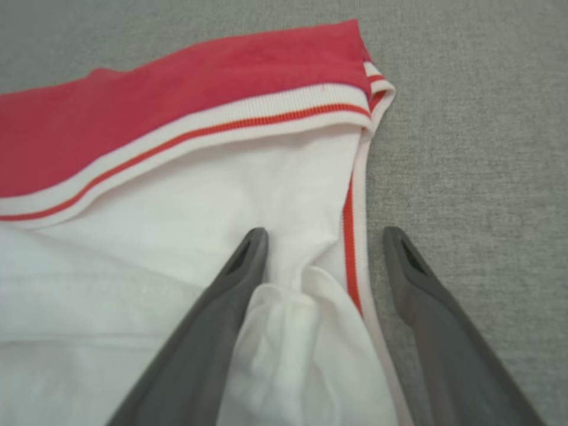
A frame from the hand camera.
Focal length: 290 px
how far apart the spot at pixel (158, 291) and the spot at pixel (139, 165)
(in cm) 4.3 cm
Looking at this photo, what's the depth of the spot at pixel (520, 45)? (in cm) 12.3 cm
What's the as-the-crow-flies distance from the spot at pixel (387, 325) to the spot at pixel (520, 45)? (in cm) 14.3 cm
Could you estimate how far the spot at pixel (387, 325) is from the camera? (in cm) 8.5 cm
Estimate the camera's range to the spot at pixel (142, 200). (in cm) 11.2 cm
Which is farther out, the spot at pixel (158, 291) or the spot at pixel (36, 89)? The spot at pixel (36, 89)
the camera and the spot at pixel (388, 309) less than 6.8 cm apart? Nope
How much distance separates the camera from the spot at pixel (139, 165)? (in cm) 10.5 cm
